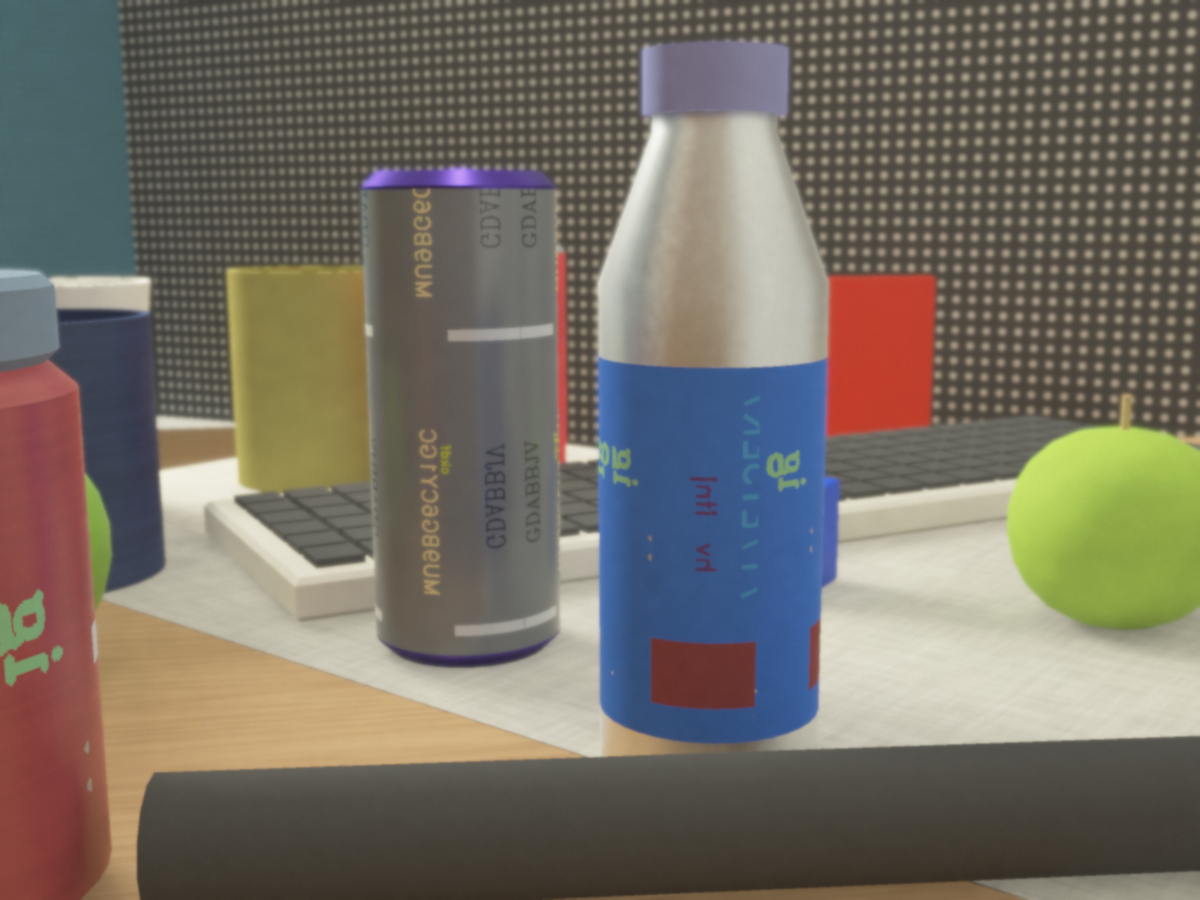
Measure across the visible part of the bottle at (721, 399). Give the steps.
Real size: about 4.7 cm
Endpoints: (598, 399), (826, 399)
Size in the image = 826 - 598 = 228 px
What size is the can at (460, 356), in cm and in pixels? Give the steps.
Real size: about 13.2 cm
Endpoints: (458, 169), (464, 667)
Size in the image = sqrt((464 - 458)^2 + (667 - 169)^2) = 498 px
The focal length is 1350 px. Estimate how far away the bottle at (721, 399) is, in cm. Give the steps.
Depth = focal length * real size / size in the image = 1350 * 4.7 / 228 = 27.8 cm
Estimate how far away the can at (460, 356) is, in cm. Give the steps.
Depth = focal length * real size / size in the image = 1350 * 13.2 / 498 = 35.8 cm
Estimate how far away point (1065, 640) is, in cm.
39.3
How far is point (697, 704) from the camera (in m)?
0.278
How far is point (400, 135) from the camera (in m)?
4.429
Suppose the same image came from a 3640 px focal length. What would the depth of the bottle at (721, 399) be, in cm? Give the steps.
Depth = focal length * real size / size in the image = 3640 * 4.7 / 228 = 75.0 cm
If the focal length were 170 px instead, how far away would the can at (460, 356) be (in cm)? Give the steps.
Depth = focal length * real size / size in the image = 170 * 13.2 / 498 = 4.5 cm
